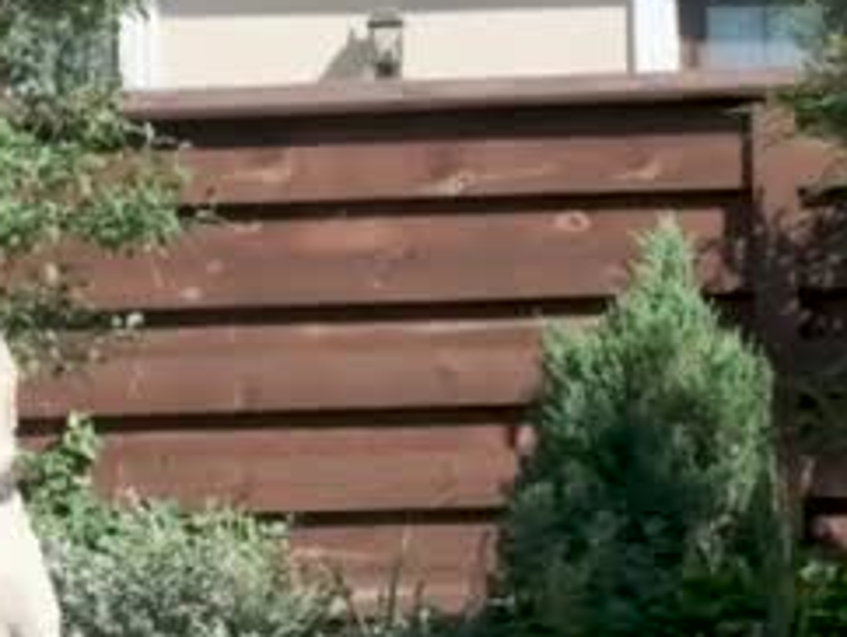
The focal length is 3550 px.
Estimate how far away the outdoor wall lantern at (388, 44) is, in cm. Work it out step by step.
Endpoints: (385, 9), (385, 79)
True size ~ 31.2 cm
Size in the image = 79 - 9 = 70 px
Distance from the camera = focal length * true size / size in the image = 3550 * 31.2 / 70 = 1582.3 cm
